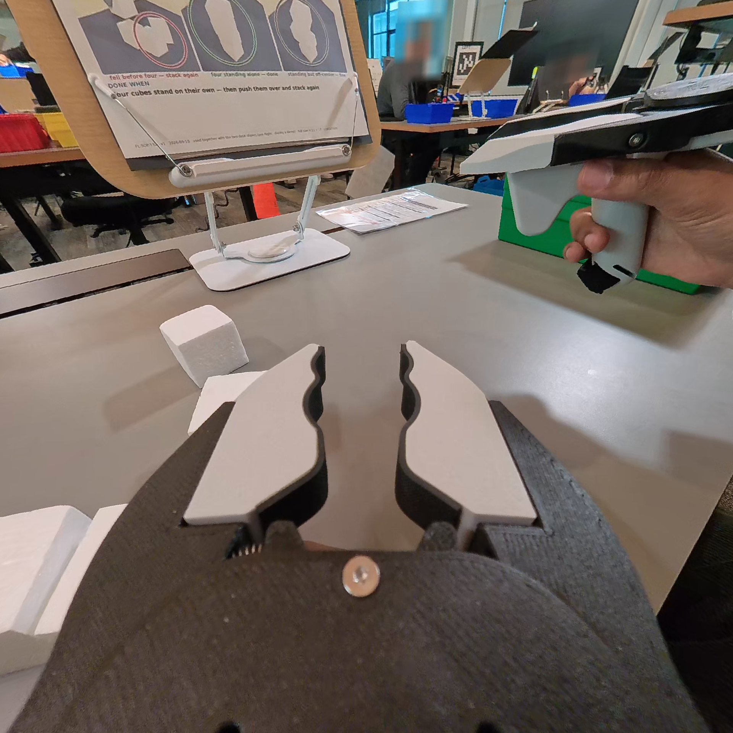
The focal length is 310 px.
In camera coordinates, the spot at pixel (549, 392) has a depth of 25.9 centimetres.
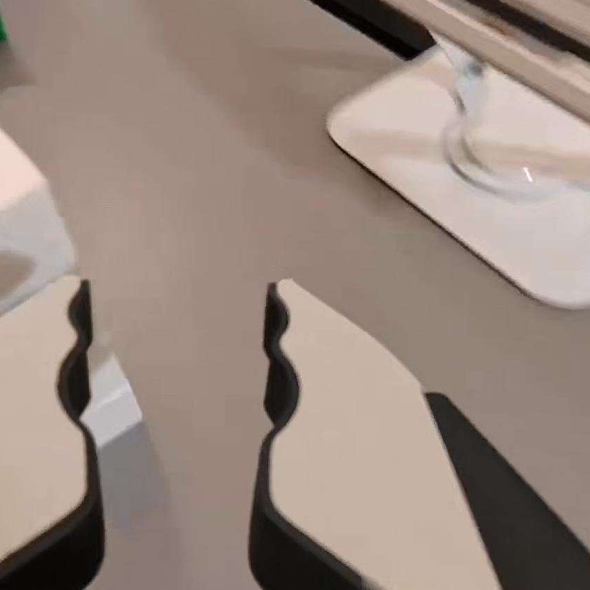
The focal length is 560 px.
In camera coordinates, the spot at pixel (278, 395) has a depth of 10.9 centimetres.
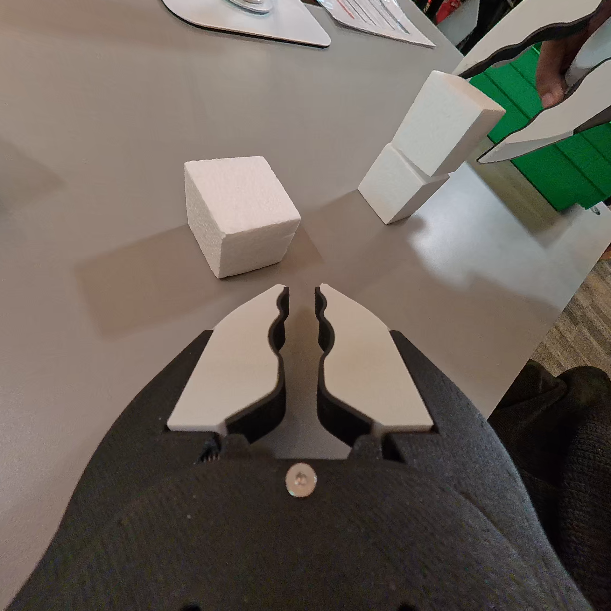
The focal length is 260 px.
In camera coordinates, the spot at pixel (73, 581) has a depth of 3.8 centimetres.
